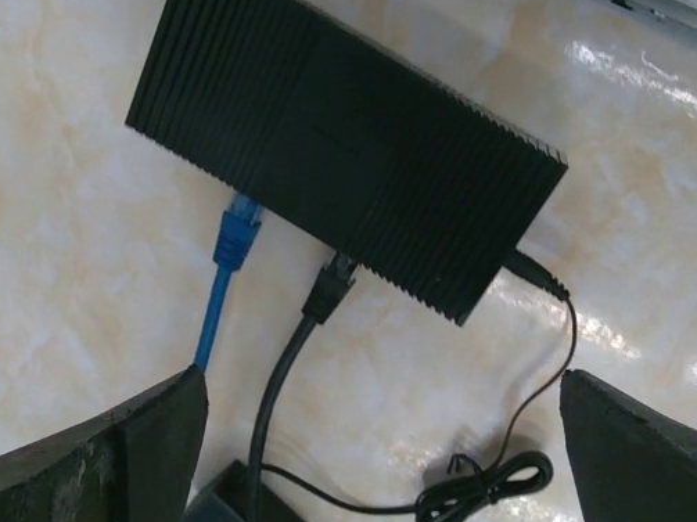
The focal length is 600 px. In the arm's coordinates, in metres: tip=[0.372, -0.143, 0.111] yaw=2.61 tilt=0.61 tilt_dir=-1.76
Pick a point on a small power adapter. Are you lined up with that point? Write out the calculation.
Small power adapter: pixel (215, 513)
Spot straight below the gripper: (429, 303)
Offset right in the picture ≈ -0.095 m
Offset up in the picture ≈ -0.105 m
Picture right, in the arm's axes = (cos(yaw), sin(yaw)) = (cos(2.61), sin(2.61)) = (-0.862, 0.507)
Picture up, in the arm's axes = (-sin(yaw), cos(yaw)) = (-0.507, -0.862)
Move = offset right × picture right + offset up × picture up = -0.095 × (-0.862, 0.507) + (-0.105) × (-0.507, -0.862) = (0.135, 0.042) m
New position = tip + move = (0.372, -0.143) + (0.135, 0.042) = (0.507, -0.101) m
Distance to move = √(0.135² + 0.042²) = 0.141 m
Lined up (within 0.02 m)? 0.141 ≥ 0.02, so no
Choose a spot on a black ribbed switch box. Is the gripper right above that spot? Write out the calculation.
Black ribbed switch box: pixel (297, 111)
Spot straight below the gripper: (429, 303)
Offset right in the picture ≈ -0.045 m
Offset up in the picture ≈ 0.064 m
Picture right, in the arm's axes = (cos(yaw), sin(yaw)) = (cos(2.61), sin(2.61)) = (-0.862, 0.507)
Picture up, in the arm's axes = (-sin(yaw), cos(yaw)) = (-0.507, -0.862)
Move = offset right × picture right + offset up × picture up = -0.045 × (-0.862, 0.507) + 0.064 × (-0.507, -0.862) = (0.006, -0.078) m
New position = tip + move = (0.372, -0.143) + (0.006, -0.078) = (0.378, -0.221) m
Distance to move = √(0.006² + (-0.078)²) = 0.078 m
Lined up (within 0.02 m)? 0.078 ≥ 0.02, so no
